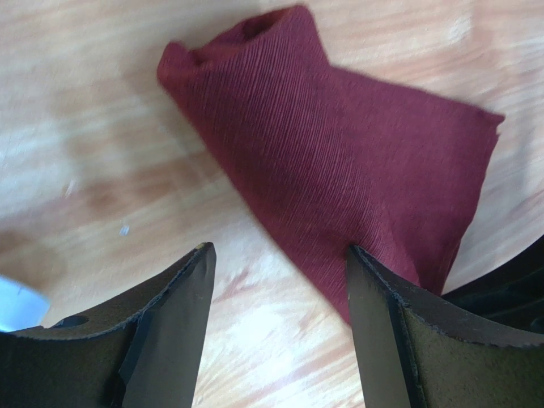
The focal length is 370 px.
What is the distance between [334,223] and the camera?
0.462 feet

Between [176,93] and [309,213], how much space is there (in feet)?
0.205

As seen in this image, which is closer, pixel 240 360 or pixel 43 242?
pixel 43 242

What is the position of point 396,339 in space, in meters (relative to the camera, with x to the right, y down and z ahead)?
(0.028, 0.031, 0.082)

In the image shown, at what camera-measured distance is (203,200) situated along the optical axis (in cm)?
16.3

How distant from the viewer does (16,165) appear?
0.131 meters

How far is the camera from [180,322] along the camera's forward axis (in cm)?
10.0

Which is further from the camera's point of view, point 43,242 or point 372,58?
point 372,58

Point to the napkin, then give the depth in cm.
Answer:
[339, 153], 13.3 cm

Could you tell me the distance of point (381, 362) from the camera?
9.4 centimetres

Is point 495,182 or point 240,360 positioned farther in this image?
point 495,182

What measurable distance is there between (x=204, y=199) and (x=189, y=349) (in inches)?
2.77

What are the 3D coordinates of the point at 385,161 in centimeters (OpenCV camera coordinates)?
(5.8, -2.2, 18.8)

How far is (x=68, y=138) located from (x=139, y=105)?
0.028 m

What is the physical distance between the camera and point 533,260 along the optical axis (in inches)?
7.39

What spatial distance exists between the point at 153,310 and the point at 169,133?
3.37 inches

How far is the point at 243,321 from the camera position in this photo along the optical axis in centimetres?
19.2

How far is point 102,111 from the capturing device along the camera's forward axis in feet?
0.449
